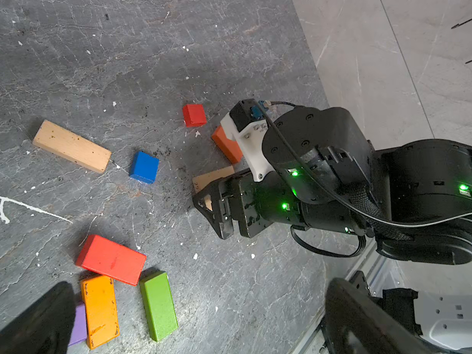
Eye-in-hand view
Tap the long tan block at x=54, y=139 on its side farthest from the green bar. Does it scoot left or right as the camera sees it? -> right
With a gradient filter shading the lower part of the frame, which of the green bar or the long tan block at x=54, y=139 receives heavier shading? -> the green bar
